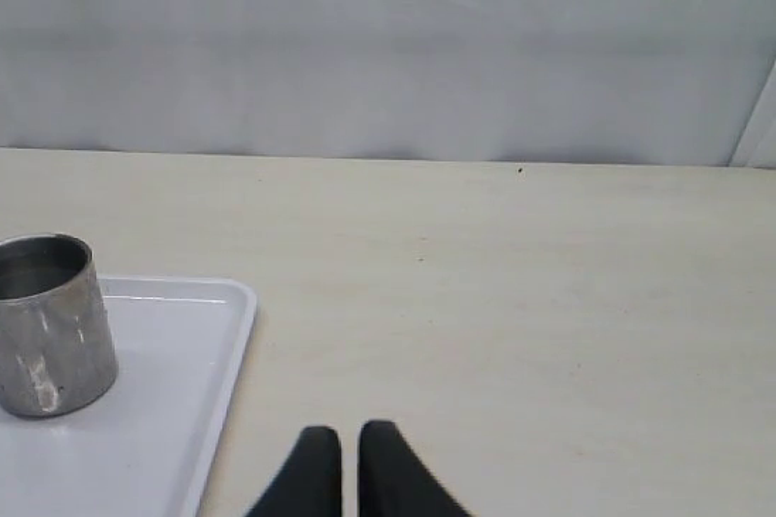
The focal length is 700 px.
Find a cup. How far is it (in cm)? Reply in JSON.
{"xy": [26, 346], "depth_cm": 36.8}
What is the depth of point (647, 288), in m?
0.502
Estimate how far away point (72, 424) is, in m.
0.391
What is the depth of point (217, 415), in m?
0.384
